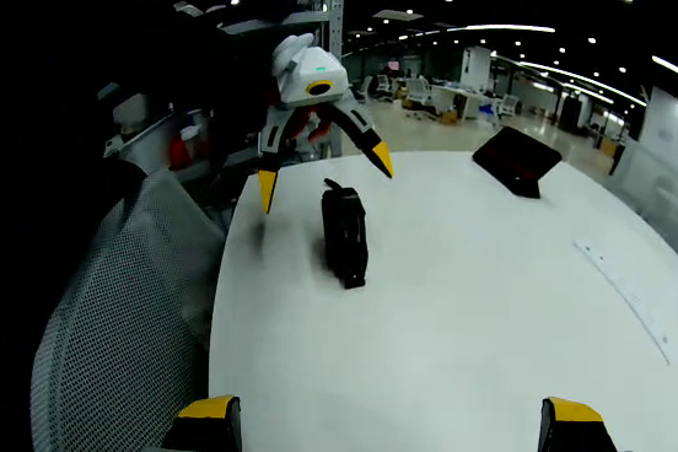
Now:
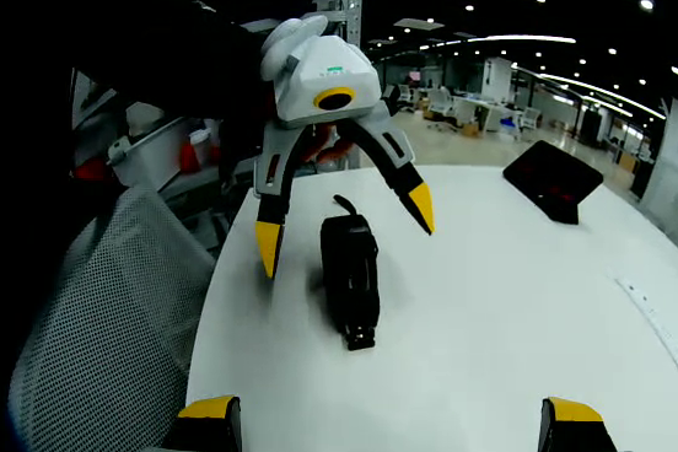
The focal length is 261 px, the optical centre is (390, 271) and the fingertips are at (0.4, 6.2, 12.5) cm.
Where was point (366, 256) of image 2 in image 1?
[358, 213]
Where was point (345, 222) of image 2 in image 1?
[339, 192]
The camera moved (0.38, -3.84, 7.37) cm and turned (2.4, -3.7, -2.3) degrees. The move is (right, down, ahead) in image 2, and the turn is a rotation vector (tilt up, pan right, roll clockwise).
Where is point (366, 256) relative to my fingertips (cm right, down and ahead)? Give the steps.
Match in image 1: (358, 213)
Lens distortion: small
With the camera's turn undone = (358, 213) rotated by (-2.4, 3.7, 2.3) degrees = (377, 224)
Disparity in y = 224 - 256 = -32 px
Pixels from centre = 224 - 271 = -47 px
Depth = (focal length * move down - pixels from centre * move ahead) / disparity = (261 * (-3.84) - (-47) * 7.37) / (-32) = (-1002.24 - (-346.39)) / (-32) = -655.85 / (-32) = 20.5 cm
Right of the camera = (x - centre x) * depth / focal length = (366 - 390) * 20.5 / 261 = -1.9 cm
Down from the camera = (y - centre y) * depth / focal length = (256 - 271) * 20.5 / 261 = -1.2 cm
Offset = (right, down, depth) - fingertips = (-1.9, -1.2, 20.5) - (0.4, 6.2, 12.5) = (-2.3, -7.4, 8.0) cm
Is that point where the fingertips would close? no
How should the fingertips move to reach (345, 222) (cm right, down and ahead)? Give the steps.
Match in image 1: (339, 192)
Lens distortion: too large to triangulate
Depth by eye: about 21.8 cm
Right of the camera: about -3.9 cm
Down from the camera: about -4.2 cm
Offset = (right, down, depth) - fingertips = (-3.9, -4.2, 21.8) - (0.4, 6.2, 12.5) = (-4.3, -10.4, 9.3) cm
Is that point where the fingertips would close? no
